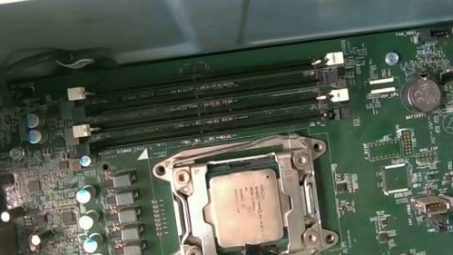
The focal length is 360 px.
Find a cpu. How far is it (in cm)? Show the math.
Pixel: (243, 207)
Opposite edges: (205, 214), (280, 202)
Size in the image = sqrt((280 - 205)^2 + (214 - 202)^2) = 76 px
Real size: about 4.3 cm
Distance = focal length * real size / size in the image = 360 * 4.3 / 76 = 20.4 cm
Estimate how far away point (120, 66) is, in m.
0.21
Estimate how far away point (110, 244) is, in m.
0.21
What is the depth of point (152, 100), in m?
0.21
